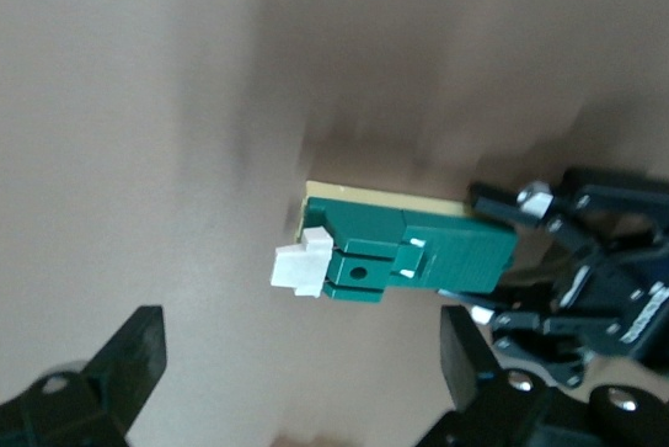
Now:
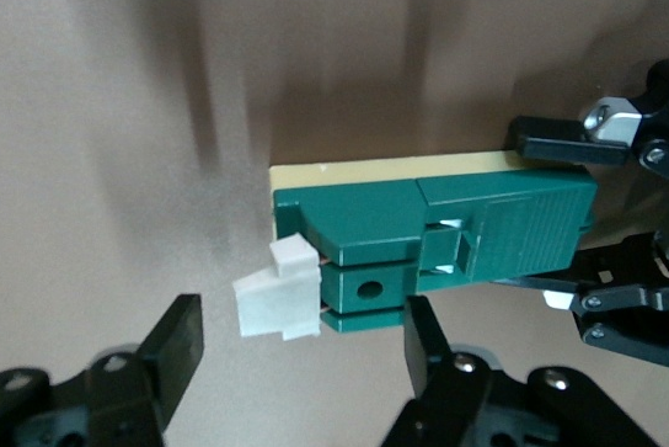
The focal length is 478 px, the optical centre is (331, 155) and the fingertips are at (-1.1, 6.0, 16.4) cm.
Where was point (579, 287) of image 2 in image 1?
[497, 308]
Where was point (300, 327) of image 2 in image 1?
[308, 288]
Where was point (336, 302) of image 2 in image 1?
[335, 276]
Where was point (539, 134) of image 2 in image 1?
[487, 196]
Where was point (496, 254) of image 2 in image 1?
[443, 271]
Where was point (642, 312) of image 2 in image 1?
[537, 336]
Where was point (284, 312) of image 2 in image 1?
[302, 275]
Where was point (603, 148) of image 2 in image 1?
[525, 214]
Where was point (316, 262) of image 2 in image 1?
[331, 247]
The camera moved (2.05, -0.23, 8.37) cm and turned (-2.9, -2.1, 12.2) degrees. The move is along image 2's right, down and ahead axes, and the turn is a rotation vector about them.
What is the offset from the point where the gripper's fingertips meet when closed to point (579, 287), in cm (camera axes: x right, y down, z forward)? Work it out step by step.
Same point in image 1: (497, 308)
Lens distortion: small
With the camera's turn undone = (497, 308) rotated by (2.9, 2.1, -12.2) degrees = (541, 244)
Disparity in y = 244 − 287 = -43 px
Pixels from centre = 244 − 155 = 89 px
Depth = (focal length × move down − pixels from centre × move ahead) / disparity = (478 × (-0.23) − 89 × 8.37) / (-43) = (-109.94 − 744.93) / (-43) = -854.87 / (-43) = 19.9 cm
Right of the camera ≈ 10.5 cm
Down from the camera ≈ 5.5 cm
From the fingertips = (right, down, depth) − fingertips = (10.5, 5.5, 19.9) − (-1.1, 6.0, 16.4) = (11.6, -0.5, 3.5) cm
Would closing now pinch that exact spot? no
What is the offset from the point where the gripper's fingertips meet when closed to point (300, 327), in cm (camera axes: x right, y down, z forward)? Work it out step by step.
Same point in image 1: (308, 288)
Lens distortion: small
With the camera's turn undone = (308, 288) rotated by (2.9, 2.1, -12.2) degrees = (351, 262)
Disparity in y = 262 − 327 = -65 px
Pixels from centre = 262 − 155 = 107 px
Depth = (focal length × move down − pixels from centre × move ahead) / disparity = (478 × (-0.23) − 107 × 8.37) / (-65) = (-109.94 − 895.59) / (-65) = -1005.53 / (-65) = 15.5 cm
Right of the camera = (x − centre x) × depth / focal length = (300 − 331) × 15.5 / 478 = -1.0 cm
Down from the camera = (y − centre y) × depth / focal length = (327 − 155) × 15.5 / 478 = 5.6 cm
From the fingertips = (right, down, depth) − fingertips = (-1.0, 5.6, 15.5) − (-1.1, 6.0, 16.4) = (0.1, -0.4, -0.9) cm
Would closing now pinch that exact spot? yes
